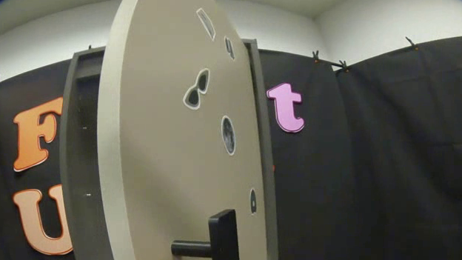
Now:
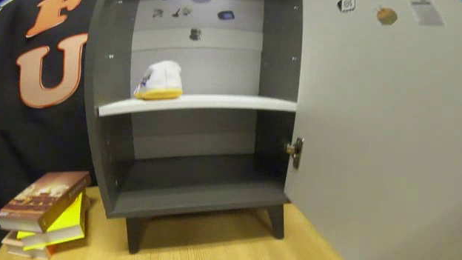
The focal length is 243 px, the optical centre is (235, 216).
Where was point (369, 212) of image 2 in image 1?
out of view
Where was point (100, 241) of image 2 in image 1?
out of view
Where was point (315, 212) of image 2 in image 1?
out of view
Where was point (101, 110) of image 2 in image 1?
out of view
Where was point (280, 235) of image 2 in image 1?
out of view
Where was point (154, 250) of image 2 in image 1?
out of view
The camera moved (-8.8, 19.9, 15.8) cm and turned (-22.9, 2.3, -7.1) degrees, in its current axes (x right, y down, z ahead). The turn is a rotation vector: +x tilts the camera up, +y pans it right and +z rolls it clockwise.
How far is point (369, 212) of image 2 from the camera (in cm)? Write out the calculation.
Same point in image 1: out of view, so can't triangulate
Depth by eye ≈ 28.0 cm
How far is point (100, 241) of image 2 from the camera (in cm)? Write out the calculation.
Same point in image 1: out of view, so can't triangulate
Depth by eye ≈ 49.1 cm
